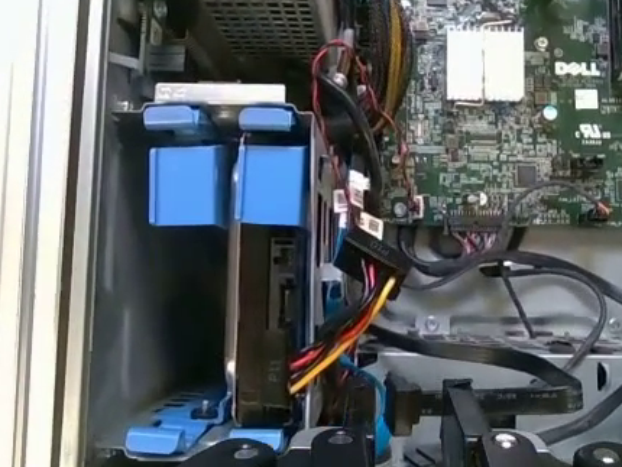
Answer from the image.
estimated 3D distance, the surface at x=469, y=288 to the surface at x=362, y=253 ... 16 cm
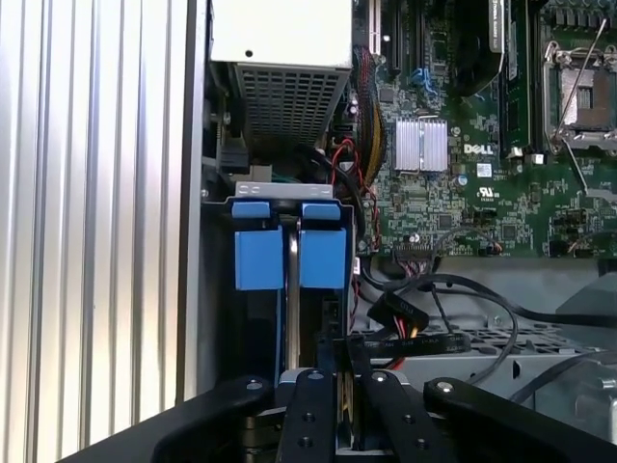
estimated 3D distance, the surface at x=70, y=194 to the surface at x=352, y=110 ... 24 cm
